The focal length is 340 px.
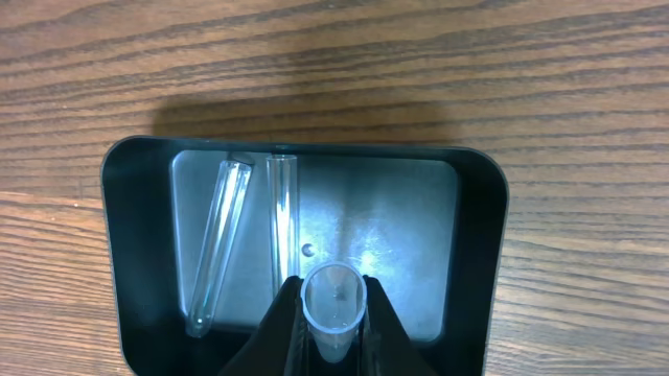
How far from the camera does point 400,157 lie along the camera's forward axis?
184 millimetres

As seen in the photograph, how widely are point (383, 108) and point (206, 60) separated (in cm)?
10.0

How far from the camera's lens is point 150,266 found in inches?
7.40

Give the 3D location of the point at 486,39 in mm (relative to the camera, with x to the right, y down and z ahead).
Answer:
(79, -78, 174)

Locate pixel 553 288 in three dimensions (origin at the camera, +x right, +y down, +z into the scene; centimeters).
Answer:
(12.6, 5.6, 19.4)

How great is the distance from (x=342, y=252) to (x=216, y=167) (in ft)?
0.283

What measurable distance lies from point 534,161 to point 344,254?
4.54 inches

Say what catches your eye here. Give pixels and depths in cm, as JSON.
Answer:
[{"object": "black tray", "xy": [476, 260], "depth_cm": 16.7}]

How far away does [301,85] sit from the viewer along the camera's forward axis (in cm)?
18.2

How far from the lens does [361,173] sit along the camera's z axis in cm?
18.9

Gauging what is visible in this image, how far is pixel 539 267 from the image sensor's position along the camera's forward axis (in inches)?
7.61

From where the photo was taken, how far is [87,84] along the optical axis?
19.9 cm

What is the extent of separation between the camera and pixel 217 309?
211 millimetres

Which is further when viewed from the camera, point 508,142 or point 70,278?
point 70,278

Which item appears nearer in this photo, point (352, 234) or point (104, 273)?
point (352, 234)

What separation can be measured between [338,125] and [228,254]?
10.0 cm

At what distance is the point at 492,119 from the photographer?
7.13 inches
